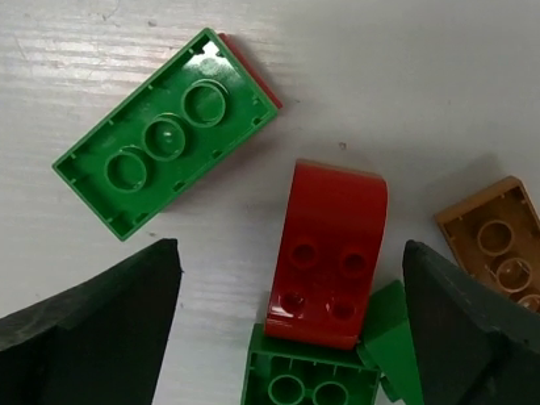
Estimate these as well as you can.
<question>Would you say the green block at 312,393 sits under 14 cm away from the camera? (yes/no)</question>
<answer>No.</answer>
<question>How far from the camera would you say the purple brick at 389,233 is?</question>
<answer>There isn't a purple brick in this view.</answer>
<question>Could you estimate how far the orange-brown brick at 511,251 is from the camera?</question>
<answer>The distance between the lens and the orange-brown brick at 511,251 is 17.9 cm.</answer>
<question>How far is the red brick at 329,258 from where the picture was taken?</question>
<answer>From where the picture was taken, the red brick at 329,258 is about 16.6 cm away.</answer>
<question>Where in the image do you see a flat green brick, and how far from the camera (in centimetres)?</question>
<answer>164,150, 16.2 cm</answer>
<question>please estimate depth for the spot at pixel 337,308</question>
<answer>The distance between the lens and the spot at pixel 337,308 is 16.9 cm.</answer>
